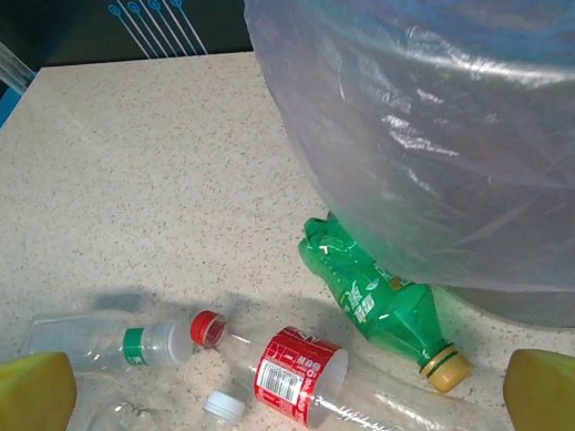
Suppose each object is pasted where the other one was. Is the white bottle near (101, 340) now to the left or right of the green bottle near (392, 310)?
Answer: right
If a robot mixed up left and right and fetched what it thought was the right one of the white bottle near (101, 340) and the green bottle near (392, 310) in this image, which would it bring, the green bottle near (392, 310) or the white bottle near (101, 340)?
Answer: the white bottle
